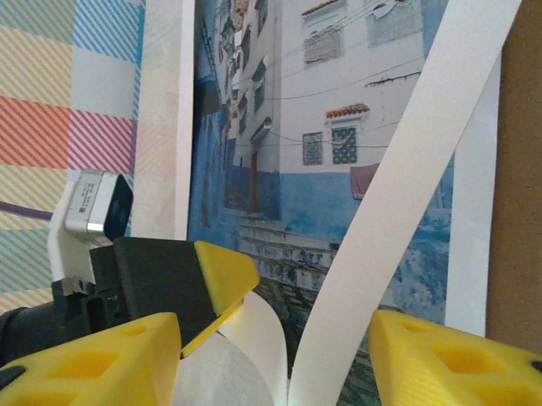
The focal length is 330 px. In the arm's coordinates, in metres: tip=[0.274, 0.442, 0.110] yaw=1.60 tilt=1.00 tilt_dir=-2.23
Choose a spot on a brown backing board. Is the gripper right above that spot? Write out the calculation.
Brown backing board: at (514, 293)
Spot straight below the gripper: (425, 292)
Offset right in the picture: about 0.033 m
Offset up in the picture: about 0.003 m
Picture right, in the arm's axes = (cos(yaw), sin(yaw)) = (cos(1.60), sin(1.60)) = (-0.029, 1.000)
Picture up, in the arm's axes = (-sin(yaw), cos(yaw)) = (-1.000, -0.029)
Move = offset right * picture right + offset up * picture up = 0.033 * (-0.029, 1.000) + 0.003 * (-1.000, -0.029) = (-0.004, 0.033) m
Goal = tip + move = (0.274, 0.442) + (-0.004, 0.033) = (0.270, 0.475) m
Length of the move = sqrt((-0.004)^2 + 0.033^2) = 0.033 m
Lined up (within 0.02 m)? 0.033 >= 0.02, so no
